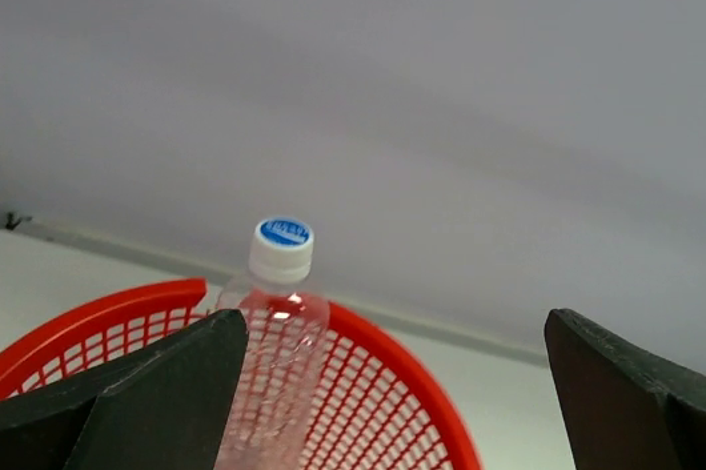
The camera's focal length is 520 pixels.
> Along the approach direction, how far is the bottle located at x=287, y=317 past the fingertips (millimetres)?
77 mm
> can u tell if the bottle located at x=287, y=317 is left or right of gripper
Left
